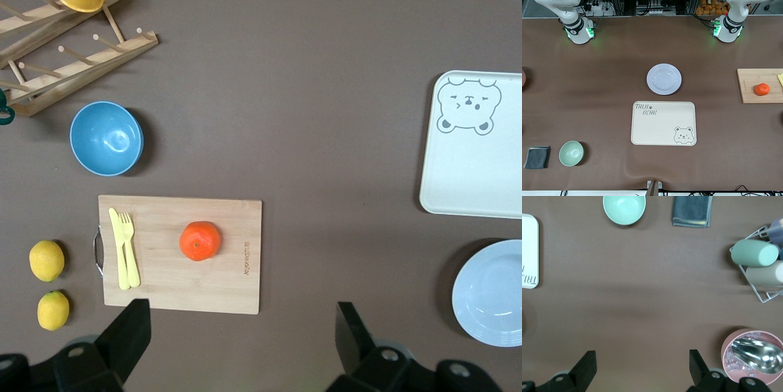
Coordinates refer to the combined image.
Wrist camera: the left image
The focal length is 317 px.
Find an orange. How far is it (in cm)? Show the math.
Location: (200, 241)
Endpoints: (178, 241), (221, 241)
Size in the image = 221 − 178 = 43 px
Real size ≈ 7.9 cm
Distance from the camera = focal length × real size / size in the image = 317 × 7.9 / 43 = 58.2 cm
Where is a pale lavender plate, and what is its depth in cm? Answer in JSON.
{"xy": [490, 294], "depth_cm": 63.0}
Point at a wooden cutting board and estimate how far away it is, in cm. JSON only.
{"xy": [179, 254], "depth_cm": 64.2}
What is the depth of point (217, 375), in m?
0.692
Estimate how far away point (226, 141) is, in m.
0.616
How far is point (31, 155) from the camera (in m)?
0.638
